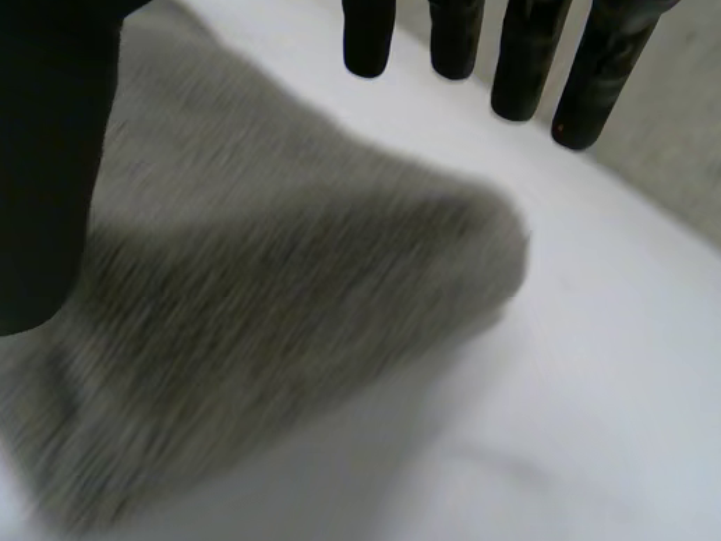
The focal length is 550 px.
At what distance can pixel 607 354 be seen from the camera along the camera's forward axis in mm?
283

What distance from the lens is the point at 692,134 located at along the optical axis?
0.570 m

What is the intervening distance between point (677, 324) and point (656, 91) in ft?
1.102

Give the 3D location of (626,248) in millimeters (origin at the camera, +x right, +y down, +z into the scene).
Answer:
(206, -17, 429)

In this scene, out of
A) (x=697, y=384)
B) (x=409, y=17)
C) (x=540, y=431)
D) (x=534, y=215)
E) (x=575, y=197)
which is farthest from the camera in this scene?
(x=409, y=17)

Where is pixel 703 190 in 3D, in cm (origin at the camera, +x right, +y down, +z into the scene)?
(35.6, -8.3, 57.5)

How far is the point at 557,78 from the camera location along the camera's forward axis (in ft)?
2.086

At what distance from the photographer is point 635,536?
193mm

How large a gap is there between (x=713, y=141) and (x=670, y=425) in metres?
0.422

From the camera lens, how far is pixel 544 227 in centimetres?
38.0

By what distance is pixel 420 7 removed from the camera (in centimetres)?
72.2

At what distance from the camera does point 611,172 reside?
626mm

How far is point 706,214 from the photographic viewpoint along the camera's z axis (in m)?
0.578

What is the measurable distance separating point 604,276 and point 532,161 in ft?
0.580

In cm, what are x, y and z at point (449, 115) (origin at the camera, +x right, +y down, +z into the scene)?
(8.1, -14.1, 50.0)

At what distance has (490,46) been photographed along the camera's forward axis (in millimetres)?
675

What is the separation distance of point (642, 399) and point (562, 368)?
0.150ft

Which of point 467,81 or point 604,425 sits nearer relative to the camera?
point 604,425

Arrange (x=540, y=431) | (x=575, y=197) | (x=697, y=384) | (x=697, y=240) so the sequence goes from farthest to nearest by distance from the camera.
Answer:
(x=697, y=240) > (x=575, y=197) > (x=697, y=384) > (x=540, y=431)

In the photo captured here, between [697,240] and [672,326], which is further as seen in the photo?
[697,240]

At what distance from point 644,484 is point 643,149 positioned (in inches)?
18.96

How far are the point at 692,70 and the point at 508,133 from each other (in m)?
0.201

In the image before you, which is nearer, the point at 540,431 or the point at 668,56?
the point at 540,431
